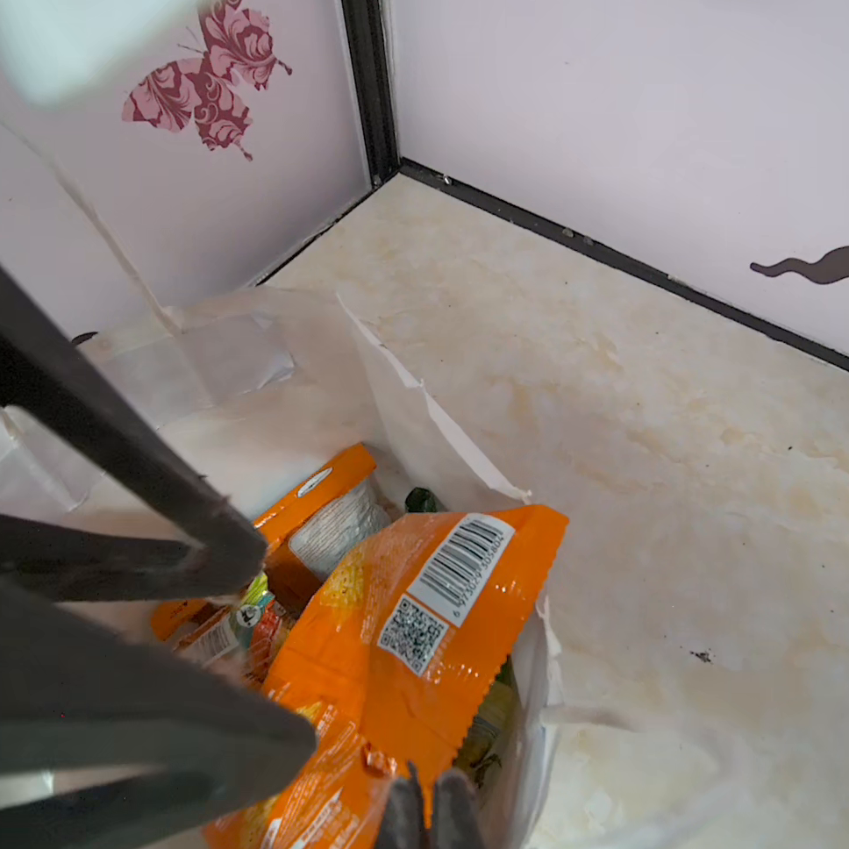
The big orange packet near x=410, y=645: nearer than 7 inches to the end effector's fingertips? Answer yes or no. Yes
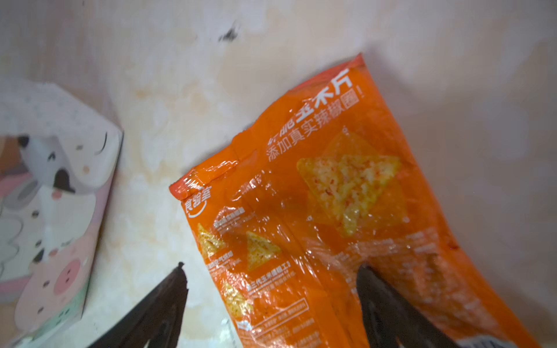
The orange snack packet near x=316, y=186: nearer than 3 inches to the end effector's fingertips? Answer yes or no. Yes
